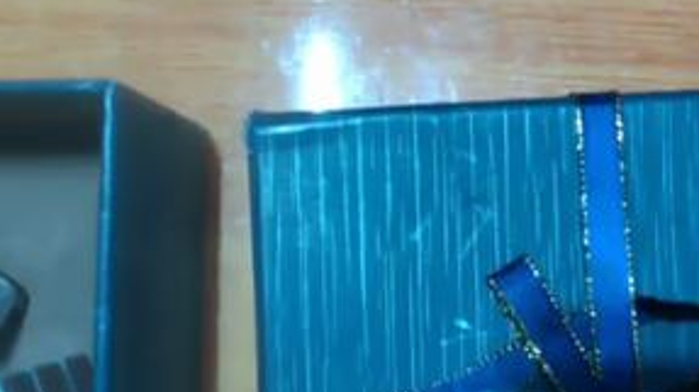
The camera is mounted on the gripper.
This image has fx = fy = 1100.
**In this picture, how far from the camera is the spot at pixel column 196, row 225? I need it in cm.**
26.4 cm

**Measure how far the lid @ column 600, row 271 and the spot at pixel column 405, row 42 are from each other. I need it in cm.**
8.0 cm

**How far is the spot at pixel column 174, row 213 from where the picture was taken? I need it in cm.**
24.7 cm

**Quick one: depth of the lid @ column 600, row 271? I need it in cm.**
23.3 cm

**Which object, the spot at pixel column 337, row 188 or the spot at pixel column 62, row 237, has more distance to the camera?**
the spot at pixel column 62, row 237

